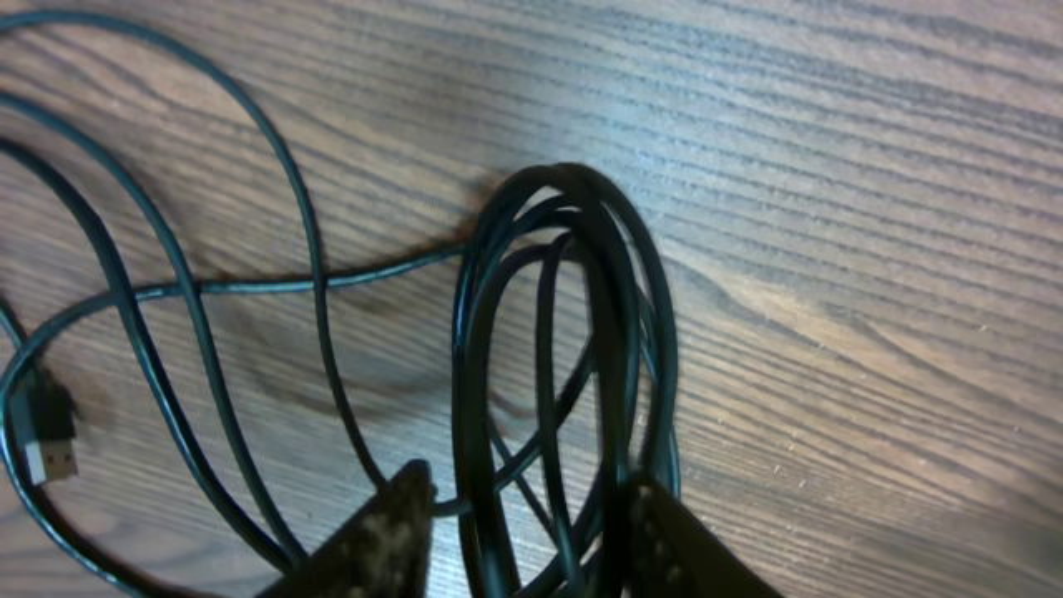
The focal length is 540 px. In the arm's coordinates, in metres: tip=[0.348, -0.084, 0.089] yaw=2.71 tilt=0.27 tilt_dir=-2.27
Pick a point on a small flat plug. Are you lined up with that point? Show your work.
Small flat plug: pixel (48, 436)
Going straight down, the gripper lands at: (510, 343)
Offset right in the picture: about -0.156 m
Offset up in the picture: about -0.030 m
Picture right, in the arm's axes = (cos(yaw), sin(yaw)) = (cos(2.71), sin(2.71)) = (-0.908, 0.418)
Picture up, in the arm's axes = (-sin(yaw), cos(yaw)) = (-0.418, -0.908)
Move = offset right * picture right + offset up * picture up = -0.156 * (-0.908, 0.418) + (-0.030) * (-0.418, -0.908) = (0.154, -0.038) m
New position = tip + move = (0.348, -0.084) + (0.154, -0.038) = (0.502, -0.122) m
Distance to move = sqrt(0.154^2 + (-0.038)^2) = 0.159 m
Lined up (within 0.02 m)? 0.159 >= 0.02, so no
